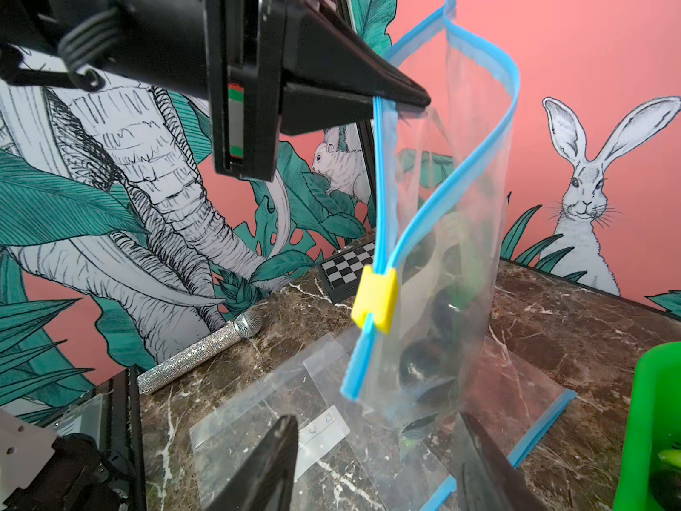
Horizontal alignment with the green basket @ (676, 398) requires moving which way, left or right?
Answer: right
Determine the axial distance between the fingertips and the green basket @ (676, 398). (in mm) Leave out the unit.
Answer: 151
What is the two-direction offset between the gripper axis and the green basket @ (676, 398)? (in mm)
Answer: right by 319 / down by 166
